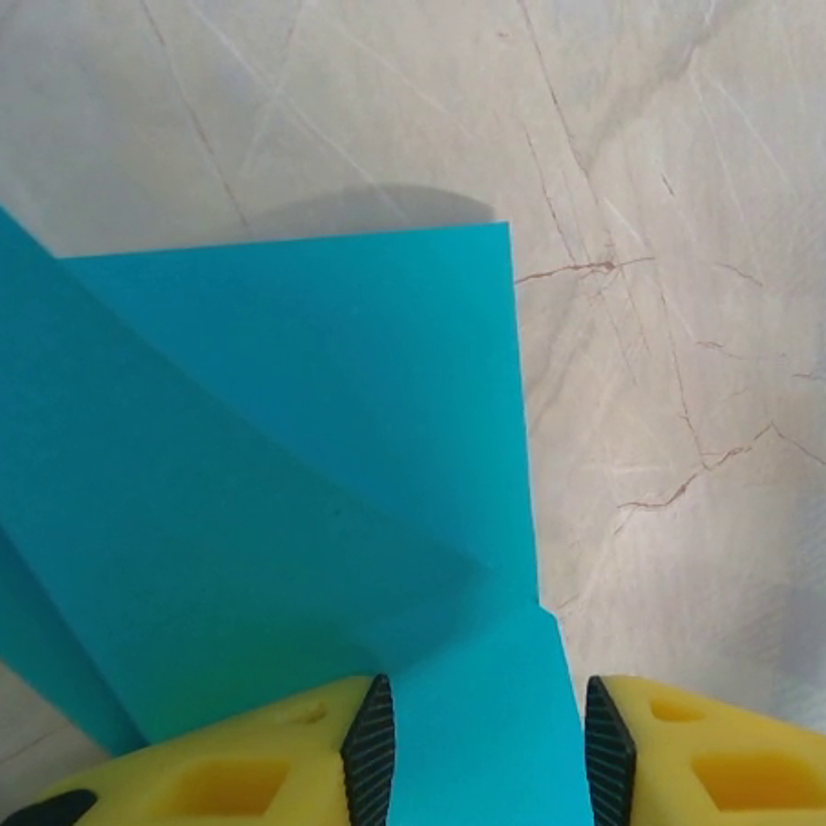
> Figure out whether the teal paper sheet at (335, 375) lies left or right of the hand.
Left.
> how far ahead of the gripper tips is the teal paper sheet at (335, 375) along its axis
0.012 meters.
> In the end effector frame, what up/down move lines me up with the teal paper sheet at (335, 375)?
Up 0.042 meters.
